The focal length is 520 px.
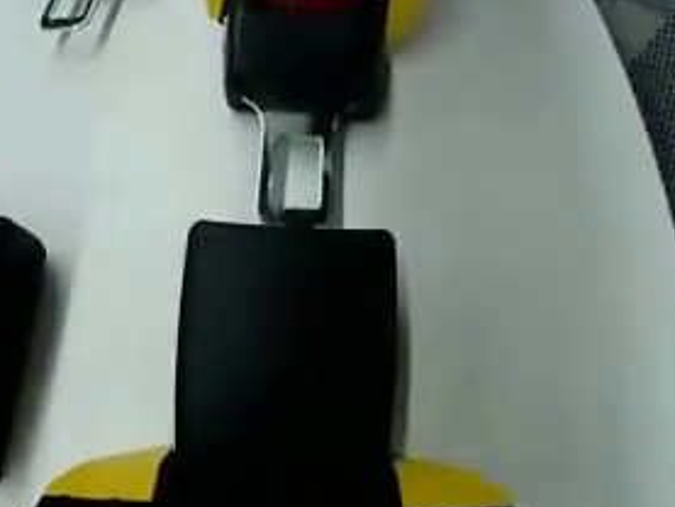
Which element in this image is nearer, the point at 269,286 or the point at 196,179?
the point at 269,286

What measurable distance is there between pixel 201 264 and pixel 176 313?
3.8cm

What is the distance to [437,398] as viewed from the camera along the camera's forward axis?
144 mm

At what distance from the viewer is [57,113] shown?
0.16 meters

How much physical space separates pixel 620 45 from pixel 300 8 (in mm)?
194

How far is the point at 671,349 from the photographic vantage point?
159 millimetres

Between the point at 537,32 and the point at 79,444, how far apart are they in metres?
0.23

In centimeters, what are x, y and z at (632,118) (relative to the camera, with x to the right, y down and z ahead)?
(13.0, -5.5, 19.3)

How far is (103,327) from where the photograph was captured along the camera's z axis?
5.39 inches

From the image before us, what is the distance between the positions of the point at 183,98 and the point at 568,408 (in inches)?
6.44

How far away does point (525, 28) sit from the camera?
201 millimetres

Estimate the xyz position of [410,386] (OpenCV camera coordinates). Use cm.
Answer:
(2.1, 3.8, 14.4)

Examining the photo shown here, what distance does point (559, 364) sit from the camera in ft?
0.50

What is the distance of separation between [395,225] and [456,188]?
0.085 ft

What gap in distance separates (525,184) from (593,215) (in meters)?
0.03

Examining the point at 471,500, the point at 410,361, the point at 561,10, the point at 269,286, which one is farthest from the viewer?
the point at 561,10

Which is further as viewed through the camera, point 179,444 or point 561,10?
point 561,10

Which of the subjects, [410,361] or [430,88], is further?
[430,88]

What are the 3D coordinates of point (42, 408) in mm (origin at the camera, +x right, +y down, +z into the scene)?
(-82, 46, 126)

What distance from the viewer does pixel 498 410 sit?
14.5 centimetres

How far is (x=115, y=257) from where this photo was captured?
0.474 feet

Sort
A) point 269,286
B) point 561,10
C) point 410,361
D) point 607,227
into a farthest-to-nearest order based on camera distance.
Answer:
point 561,10 > point 607,227 > point 410,361 > point 269,286

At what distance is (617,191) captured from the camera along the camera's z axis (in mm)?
178
